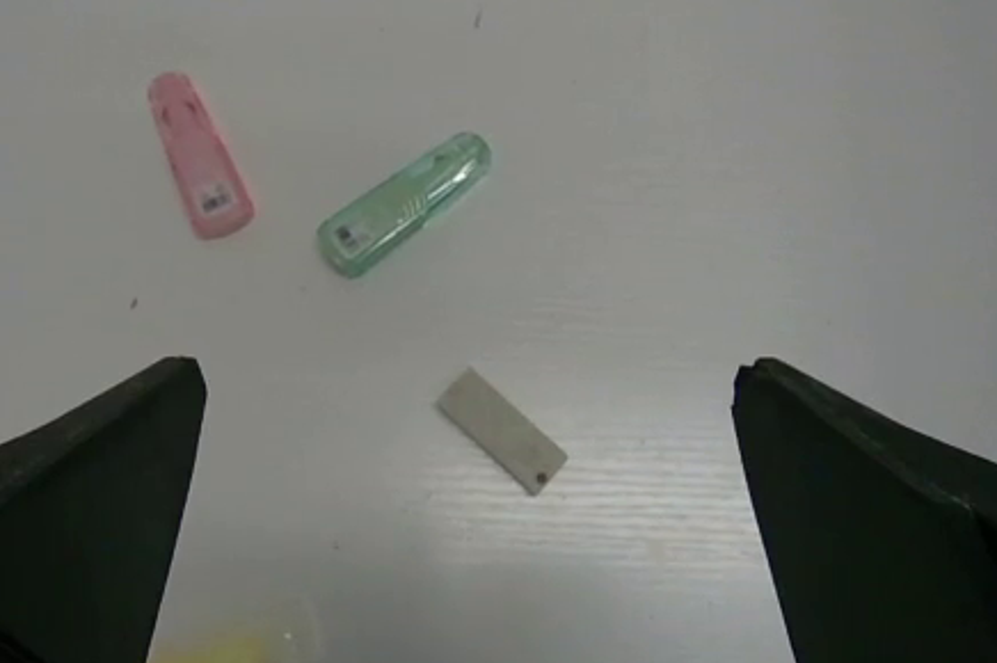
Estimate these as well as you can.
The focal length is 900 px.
> More than 6 cm wide: is that true of the mint stubby plastic marker near <405, 204>?
No.
> So how far away from us is the small eraser in this picture? Use centimetres.
~35.9 cm.
> What is the longest measurement of the mint stubby plastic marker near <405, 204>? Use centimetres.
~8.7 cm.
> What's the depth to the pink stubby plastic marker near <200, 152>? Use centimetres.
~40.0 cm.
> Please tell me the depth of the mint stubby plastic marker near <405, 204> as seen from the camera. Use centimetres.
~38.8 cm.
